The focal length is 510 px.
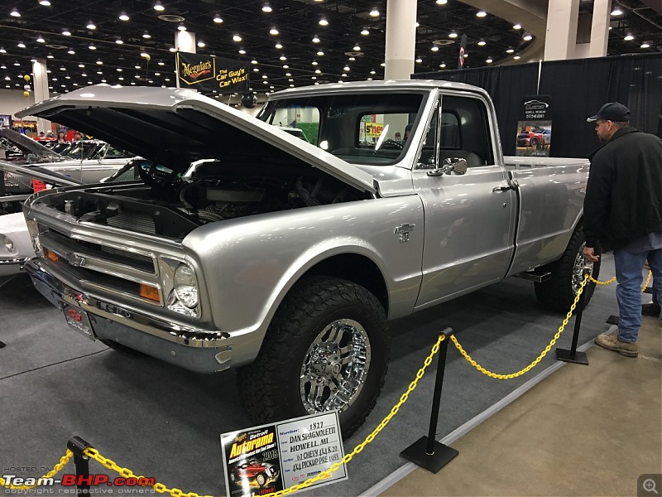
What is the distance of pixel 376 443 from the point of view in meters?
2.86

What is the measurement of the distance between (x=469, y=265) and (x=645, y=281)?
388 cm

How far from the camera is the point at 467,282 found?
365 centimetres

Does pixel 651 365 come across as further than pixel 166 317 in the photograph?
Yes

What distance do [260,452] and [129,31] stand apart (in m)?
19.9

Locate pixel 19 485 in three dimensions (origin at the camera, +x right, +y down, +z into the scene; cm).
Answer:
(-145, 110, 236)

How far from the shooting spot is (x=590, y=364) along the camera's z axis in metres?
3.98

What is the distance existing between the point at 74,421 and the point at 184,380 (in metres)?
0.73

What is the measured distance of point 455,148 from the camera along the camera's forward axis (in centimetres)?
403

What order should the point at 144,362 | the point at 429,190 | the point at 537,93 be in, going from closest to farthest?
the point at 429,190
the point at 144,362
the point at 537,93

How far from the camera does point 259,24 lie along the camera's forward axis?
56.1 feet

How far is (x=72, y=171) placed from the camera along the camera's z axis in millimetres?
8594

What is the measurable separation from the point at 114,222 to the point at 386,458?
2.06 m

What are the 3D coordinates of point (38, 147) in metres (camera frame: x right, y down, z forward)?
(-5.29, -1.82, 9.16)

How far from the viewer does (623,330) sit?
418 centimetres

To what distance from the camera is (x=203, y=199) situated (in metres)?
3.13

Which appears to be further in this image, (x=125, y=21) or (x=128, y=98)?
(x=125, y=21)

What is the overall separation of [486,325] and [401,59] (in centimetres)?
723

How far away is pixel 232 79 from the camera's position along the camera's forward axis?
1042 centimetres

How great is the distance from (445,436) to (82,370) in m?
2.58

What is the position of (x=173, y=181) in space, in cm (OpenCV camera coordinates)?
(-116, -49, 372)

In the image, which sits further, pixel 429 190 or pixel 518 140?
pixel 518 140

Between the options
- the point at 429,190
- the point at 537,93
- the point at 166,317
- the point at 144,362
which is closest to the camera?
the point at 166,317
